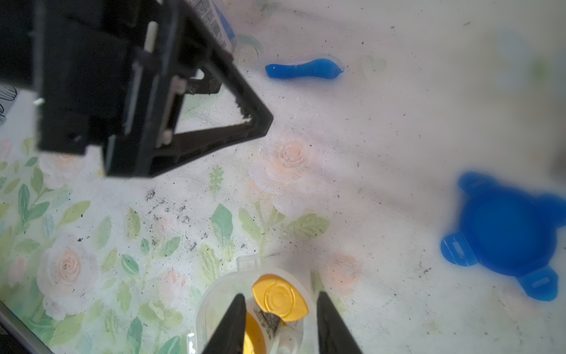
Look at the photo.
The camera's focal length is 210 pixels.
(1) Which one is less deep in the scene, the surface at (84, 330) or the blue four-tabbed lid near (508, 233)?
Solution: Looks like the blue four-tabbed lid near (508, 233).
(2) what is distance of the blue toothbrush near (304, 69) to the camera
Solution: I'd say 29.2 cm.
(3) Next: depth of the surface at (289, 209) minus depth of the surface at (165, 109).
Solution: The surface at (289, 209) is farther by 19.0 cm.
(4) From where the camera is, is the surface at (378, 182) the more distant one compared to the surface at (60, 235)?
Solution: no
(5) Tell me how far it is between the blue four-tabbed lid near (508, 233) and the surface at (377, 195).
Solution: 13.2 cm
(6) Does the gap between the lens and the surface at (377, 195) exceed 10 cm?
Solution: yes
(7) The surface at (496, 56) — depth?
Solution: The surface at (496, 56) sits about 26.8 cm away.
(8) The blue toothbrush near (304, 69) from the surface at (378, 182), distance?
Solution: That's roughly 17.3 cm.
